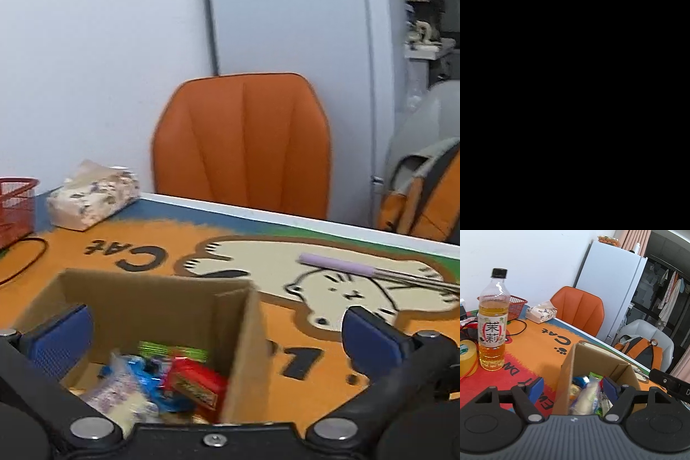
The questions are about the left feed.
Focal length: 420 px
* **true width of the tissue pack at <95, 204>:** 8.8 centimetres
* **nearer to lens (the red packet at <195, 385> / the tissue pack at <95, 204>):** the red packet
* **length of the tissue pack at <95, 204>:** 15.2 centimetres
* **the cardboard box at <148, 298> camera range:** 29.2 centimetres
